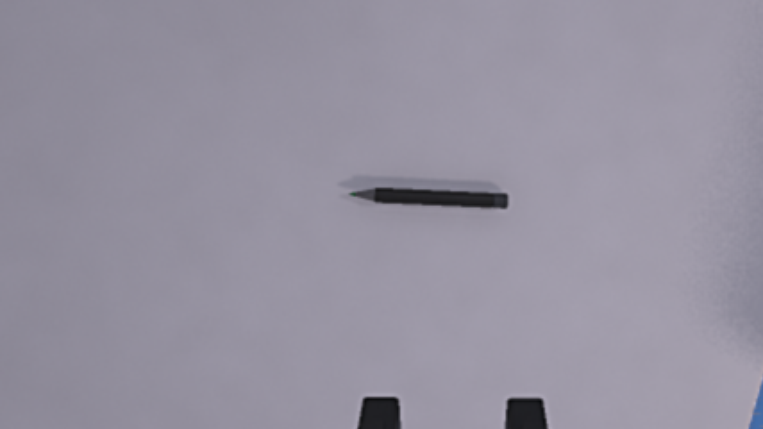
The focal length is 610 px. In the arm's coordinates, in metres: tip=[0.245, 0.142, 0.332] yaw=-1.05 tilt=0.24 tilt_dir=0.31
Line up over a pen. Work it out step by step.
Pen: pixel (435, 197)
Spot straight below the gripper: (435, 203)
Gap right in the image ≈ 0.000 m
Gap up in the image ≈ 0.006 m
Image right, in the arm's axes = (cos(yaw), sin(yaw)) = (cos(-1.05), sin(-1.05)) = (0.498, -0.867)
Image up, in the arm's axes = (-sin(yaw), cos(yaw)) = (0.867, 0.498)
Move = gap right · image right + gap up · image up = 0.000 · (0.498, -0.867) + 0.006 · (0.867, 0.498) = (0.005, 0.003) m
Goal = tip + move = (0.245, 0.142) + (0.005, 0.003) = (0.250, 0.145) m
Distance to move = √(0.005² + 0.003²) = 0.006 m
Lined up before the move (within 0.02 m)? 0.006 < 0.02, so yes
